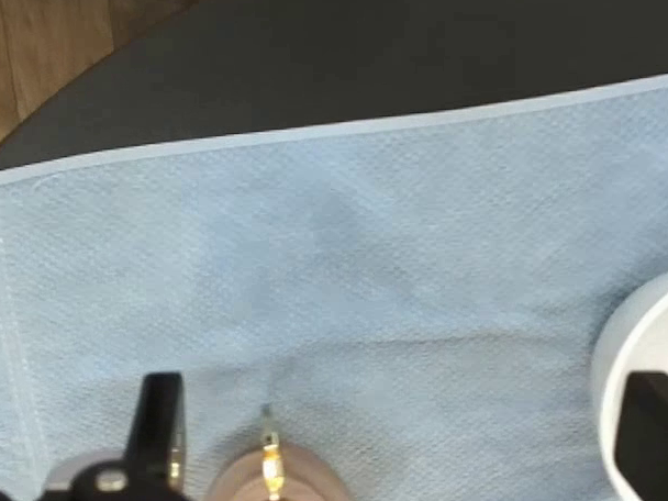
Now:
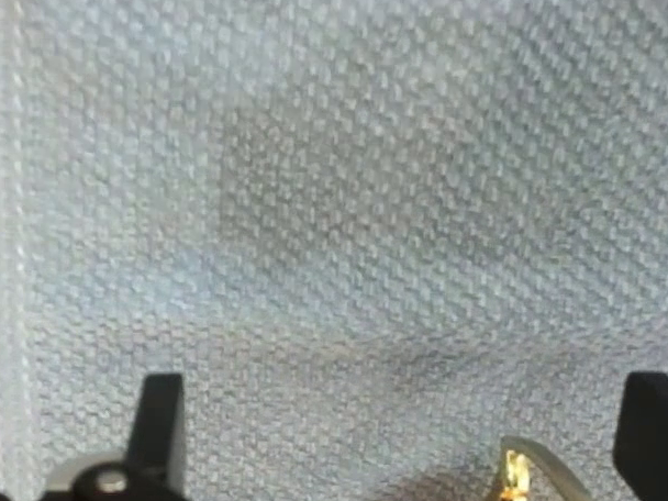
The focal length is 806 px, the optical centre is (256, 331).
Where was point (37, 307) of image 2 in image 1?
[36, 384]
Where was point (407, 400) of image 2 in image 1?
[217, 396]
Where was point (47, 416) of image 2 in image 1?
[51, 436]
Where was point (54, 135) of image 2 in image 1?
[29, 307]
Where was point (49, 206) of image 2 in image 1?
[33, 338]
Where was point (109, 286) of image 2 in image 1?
[66, 368]
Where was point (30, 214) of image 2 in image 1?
[25, 343]
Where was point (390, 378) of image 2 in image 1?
[206, 387]
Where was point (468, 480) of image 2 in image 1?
[259, 431]
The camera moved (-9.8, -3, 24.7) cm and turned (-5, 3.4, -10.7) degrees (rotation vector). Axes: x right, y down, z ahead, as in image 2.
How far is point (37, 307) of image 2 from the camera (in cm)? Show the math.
In image 1: (36, 384)
Lens distortion: small
Without the rotation = (36, 384) rotated by (5, -3.4, 10.7) degrees = (-16, 267)
Disparity in x = -16 - 37 = -53 px
Pixels from centre = -16 - 256 = -272 px
Depth = (focal length * move right - pixels from centre * move ahead) / disparity = (806 * (-9.8) - (-272) * 24.7) / (-53) = (-7898.8 - (-6718.4)) / (-53) = -1180.4 / (-53) = 22.3 cm
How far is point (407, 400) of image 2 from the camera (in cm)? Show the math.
In image 1: (217, 396)
Lens distortion: small
Without the rotation = (217, 396) rotated by (5, -3.4, 10.7) degrees = (164, 313)
Disparity in x = 164 - 407 = -243 px
Pixels from centre = 164 - 256 = -92 px
Depth = (focal length * move right - pixels from centre * move ahead) / disparity = (806 * (-9.8) - (-92) * 24.7) / (-243) = (-7898.8 - (-2272.4)) / (-243) = -5626.4 / (-243) = 23.2 cm
